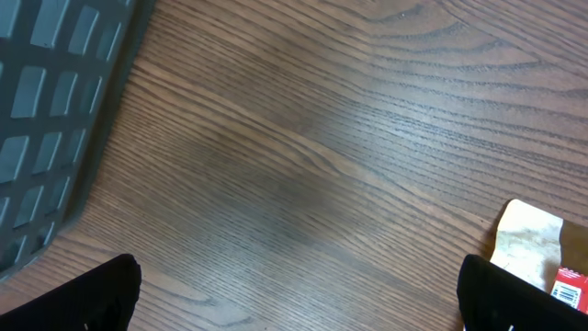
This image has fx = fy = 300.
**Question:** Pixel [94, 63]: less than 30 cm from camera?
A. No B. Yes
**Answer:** B

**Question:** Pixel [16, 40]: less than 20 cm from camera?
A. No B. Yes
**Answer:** B

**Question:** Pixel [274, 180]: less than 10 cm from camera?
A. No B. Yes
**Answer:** A

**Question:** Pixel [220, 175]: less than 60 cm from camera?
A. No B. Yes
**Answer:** B

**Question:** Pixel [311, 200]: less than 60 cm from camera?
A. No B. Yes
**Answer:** B

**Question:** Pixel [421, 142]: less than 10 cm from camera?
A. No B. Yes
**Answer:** A

